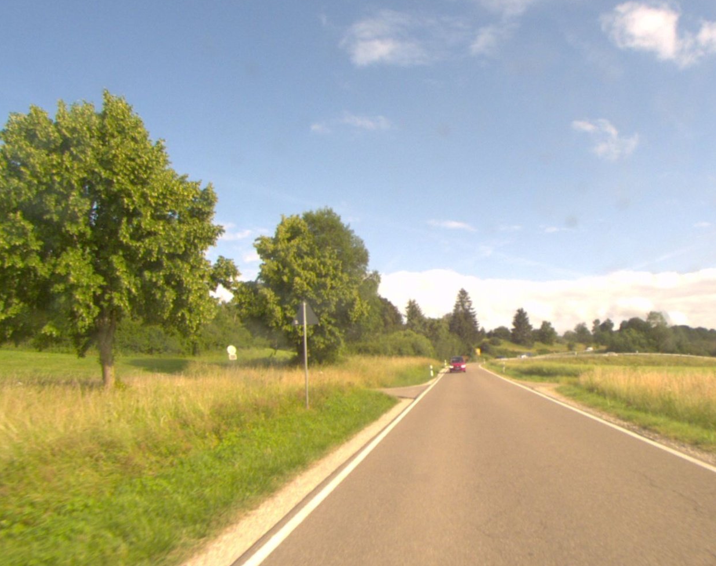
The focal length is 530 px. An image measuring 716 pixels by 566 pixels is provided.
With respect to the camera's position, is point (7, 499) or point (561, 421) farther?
point (561, 421)

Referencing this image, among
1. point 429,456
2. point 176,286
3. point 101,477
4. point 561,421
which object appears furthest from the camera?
point 176,286

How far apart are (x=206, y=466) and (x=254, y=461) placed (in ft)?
2.86

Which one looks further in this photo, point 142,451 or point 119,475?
point 142,451

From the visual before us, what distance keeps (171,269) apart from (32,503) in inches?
566

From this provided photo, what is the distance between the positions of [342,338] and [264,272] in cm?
698

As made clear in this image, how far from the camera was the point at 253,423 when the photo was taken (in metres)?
11.6

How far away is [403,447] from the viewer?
9.94 meters

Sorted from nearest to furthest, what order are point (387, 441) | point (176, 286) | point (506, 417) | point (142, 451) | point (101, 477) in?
point (101, 477) < point (142, 451) < point (387, 441) < point (506, 417) < point (176, 286)

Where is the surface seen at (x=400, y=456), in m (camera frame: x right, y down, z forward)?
(0.78, 3.03, 8.96)

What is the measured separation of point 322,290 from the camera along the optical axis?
38371 mm

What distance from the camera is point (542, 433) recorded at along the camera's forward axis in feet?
34.1

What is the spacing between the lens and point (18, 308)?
19804 mm

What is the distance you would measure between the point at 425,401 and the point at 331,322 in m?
18.9

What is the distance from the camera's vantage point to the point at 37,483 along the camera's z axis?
615cm

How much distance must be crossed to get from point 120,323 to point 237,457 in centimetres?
1598

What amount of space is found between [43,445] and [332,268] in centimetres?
3097

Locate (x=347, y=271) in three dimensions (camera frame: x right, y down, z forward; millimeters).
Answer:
(-454, -791, 42550)

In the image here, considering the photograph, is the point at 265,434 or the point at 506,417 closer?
the point at 265,434

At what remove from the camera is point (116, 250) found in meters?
18.5

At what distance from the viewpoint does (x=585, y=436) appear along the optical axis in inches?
380

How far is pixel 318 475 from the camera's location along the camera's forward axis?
8095mm

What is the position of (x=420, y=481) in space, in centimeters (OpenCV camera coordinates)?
(88, 277, 707)
